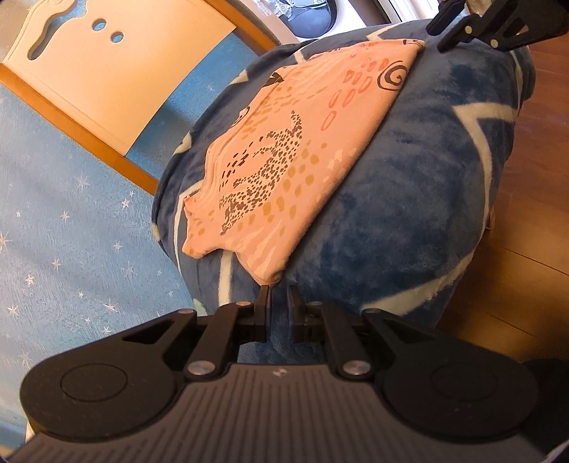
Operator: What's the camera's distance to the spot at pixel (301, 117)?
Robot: Depth: 23.5 centimetres.
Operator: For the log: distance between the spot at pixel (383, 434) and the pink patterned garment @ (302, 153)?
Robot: They're about 19.9 centimetres apart.
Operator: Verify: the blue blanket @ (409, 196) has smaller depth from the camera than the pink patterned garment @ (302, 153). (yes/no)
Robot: Yes
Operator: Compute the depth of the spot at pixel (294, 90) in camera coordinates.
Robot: It's roughly 27.4 centimetres from the lens.
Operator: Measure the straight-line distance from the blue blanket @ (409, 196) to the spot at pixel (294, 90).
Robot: approx 19.8 centimetres
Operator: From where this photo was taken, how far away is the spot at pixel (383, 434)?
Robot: It's about 3.7 centimetres away.
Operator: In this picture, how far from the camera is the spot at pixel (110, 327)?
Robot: It's roughly 41.3 centimetres from the lens.
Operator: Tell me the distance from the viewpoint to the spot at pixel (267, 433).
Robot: Maybe 3.9 centimetres.
